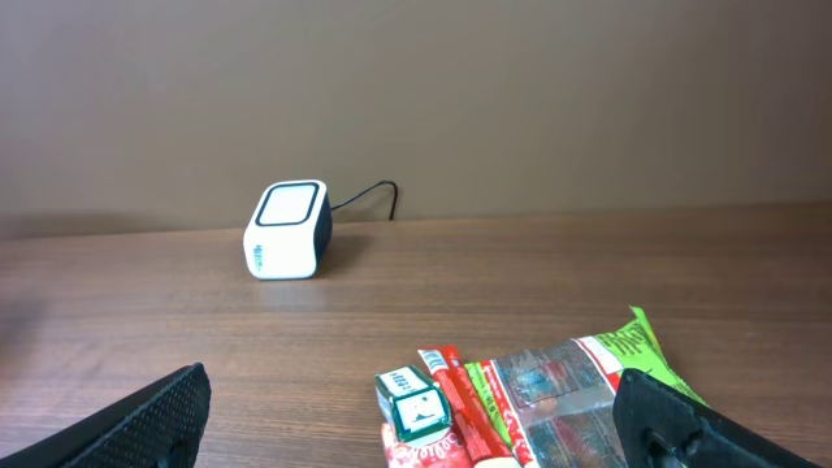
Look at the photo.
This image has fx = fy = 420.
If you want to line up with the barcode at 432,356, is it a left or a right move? right
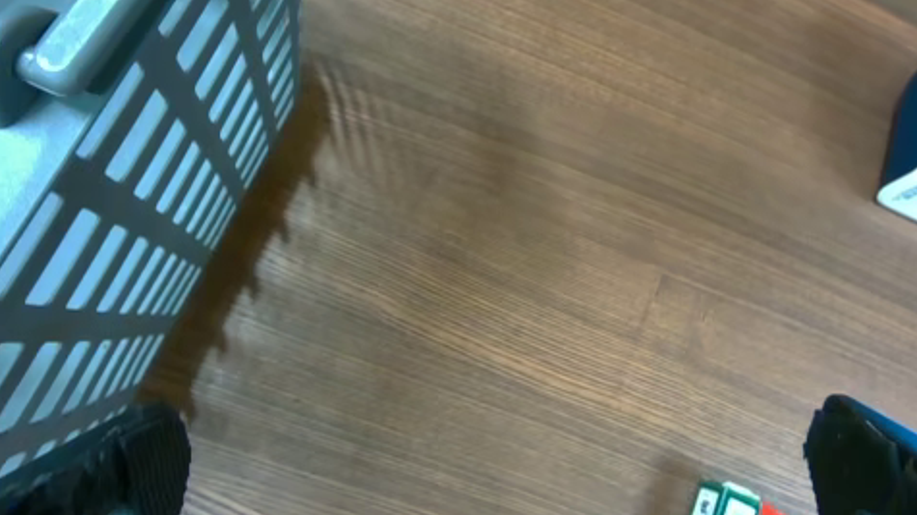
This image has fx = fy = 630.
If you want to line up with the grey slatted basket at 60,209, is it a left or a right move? left
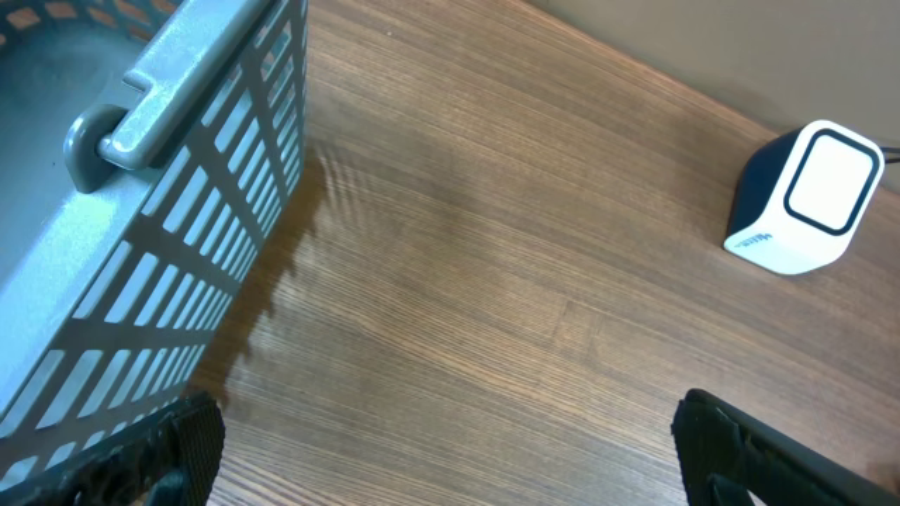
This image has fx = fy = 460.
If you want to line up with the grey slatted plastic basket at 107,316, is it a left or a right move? left
